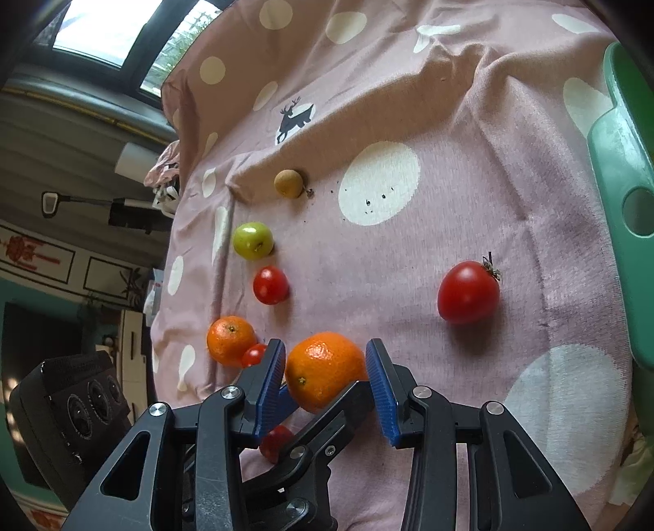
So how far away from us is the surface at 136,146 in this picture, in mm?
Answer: Around 747 mm
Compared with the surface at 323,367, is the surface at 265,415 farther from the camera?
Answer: No
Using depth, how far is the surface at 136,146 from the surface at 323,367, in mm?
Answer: Around 1211 mm
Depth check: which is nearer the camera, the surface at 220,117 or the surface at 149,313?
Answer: The surface at 220,117
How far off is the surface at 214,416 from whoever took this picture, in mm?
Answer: Around 62 mm
